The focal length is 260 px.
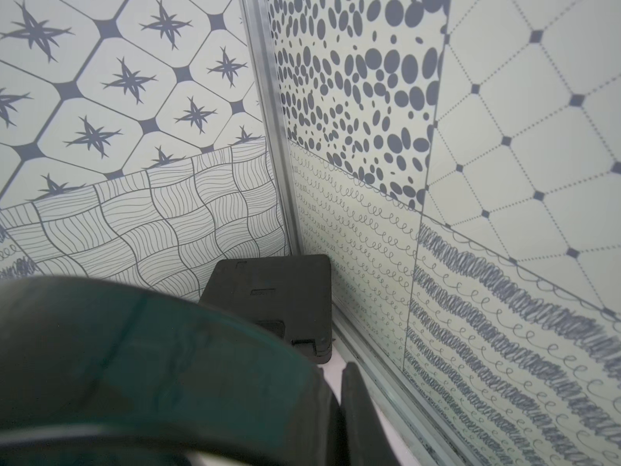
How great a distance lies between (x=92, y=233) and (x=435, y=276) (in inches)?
19.77

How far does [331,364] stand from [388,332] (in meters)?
0.10

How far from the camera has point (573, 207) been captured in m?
0.15

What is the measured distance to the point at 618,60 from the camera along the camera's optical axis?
0.372 feet

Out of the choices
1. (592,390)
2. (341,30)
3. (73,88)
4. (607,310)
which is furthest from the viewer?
(73,88)

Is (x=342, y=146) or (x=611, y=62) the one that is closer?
(x=611, y=62)

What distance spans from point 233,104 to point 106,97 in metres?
0.17

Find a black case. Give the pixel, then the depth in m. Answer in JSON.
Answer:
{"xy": [271, 303], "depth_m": 0.449}

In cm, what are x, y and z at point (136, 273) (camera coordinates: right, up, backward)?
(-30.9, -6.8, -49.3)

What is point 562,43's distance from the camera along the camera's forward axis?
0.420ft

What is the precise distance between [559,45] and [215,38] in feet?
1.42

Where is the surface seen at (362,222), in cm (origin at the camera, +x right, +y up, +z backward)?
(7.7, 1.4, -37.3)

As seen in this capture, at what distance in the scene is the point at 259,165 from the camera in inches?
20.77

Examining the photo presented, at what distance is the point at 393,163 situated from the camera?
0.27 m

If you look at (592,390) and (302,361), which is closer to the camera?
(302,361)

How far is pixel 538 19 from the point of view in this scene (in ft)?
0.44

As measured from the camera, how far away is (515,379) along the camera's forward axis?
0.783 feet

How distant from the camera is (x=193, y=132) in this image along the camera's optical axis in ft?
1.45
